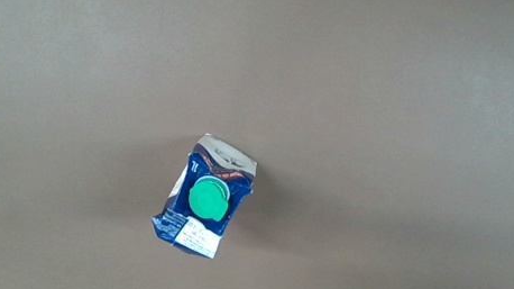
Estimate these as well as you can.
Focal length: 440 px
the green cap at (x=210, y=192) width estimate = 3 cm
